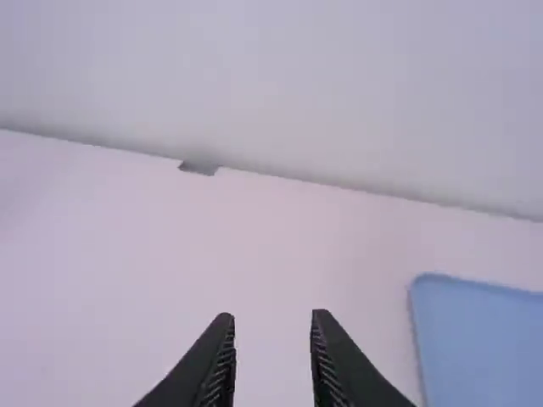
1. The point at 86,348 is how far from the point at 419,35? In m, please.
0.540 m
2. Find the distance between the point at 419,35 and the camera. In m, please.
0.436 m
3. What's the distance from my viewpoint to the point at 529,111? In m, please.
0.468 m
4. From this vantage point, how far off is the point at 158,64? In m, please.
0.524 m
